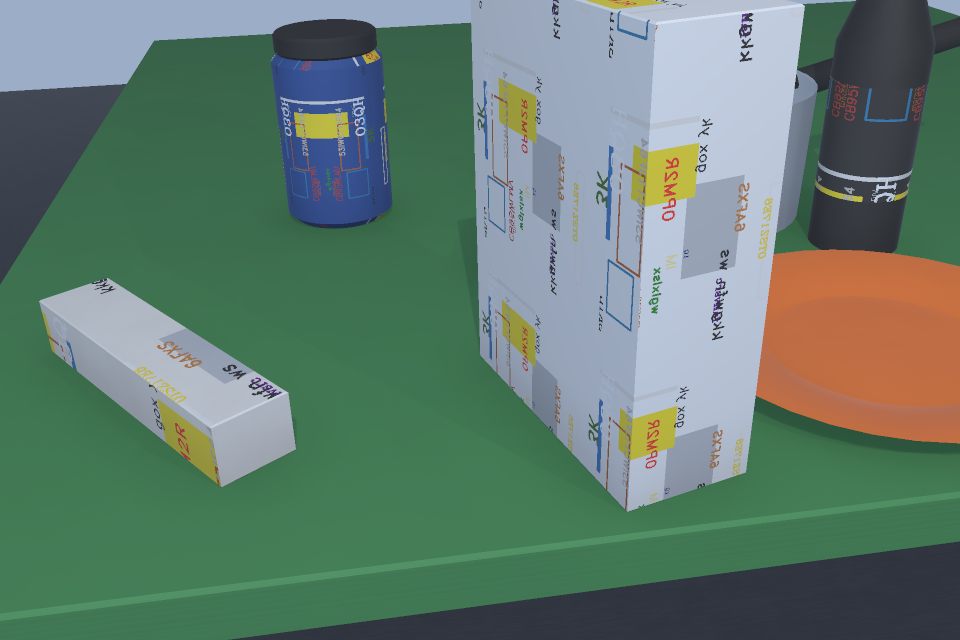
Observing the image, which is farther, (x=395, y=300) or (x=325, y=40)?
(x=325, y=40)

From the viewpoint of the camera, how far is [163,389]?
471 millimetres

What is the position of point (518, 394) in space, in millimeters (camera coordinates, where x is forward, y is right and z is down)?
(520, 20, 39)

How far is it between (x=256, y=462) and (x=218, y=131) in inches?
22.73

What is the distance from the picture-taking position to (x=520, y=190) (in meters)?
0.463

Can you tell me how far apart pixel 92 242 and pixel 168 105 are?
14.81 inches

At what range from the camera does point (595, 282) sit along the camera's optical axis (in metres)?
0.415

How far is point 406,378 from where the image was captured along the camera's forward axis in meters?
0.541

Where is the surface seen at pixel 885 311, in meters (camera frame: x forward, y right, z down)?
(0.589, 0.243, -0.005)

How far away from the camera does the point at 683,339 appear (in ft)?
1.326

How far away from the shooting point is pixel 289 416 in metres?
0.472

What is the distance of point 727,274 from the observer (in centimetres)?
39.9

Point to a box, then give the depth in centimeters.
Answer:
(171,380), 47.8 centimeters

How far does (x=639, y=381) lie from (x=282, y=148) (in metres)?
0.413

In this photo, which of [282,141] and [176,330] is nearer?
[176,330]

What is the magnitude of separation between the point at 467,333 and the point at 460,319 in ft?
0.061

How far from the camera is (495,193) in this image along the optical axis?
1.610ft

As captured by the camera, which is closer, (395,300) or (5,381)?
(5,381)
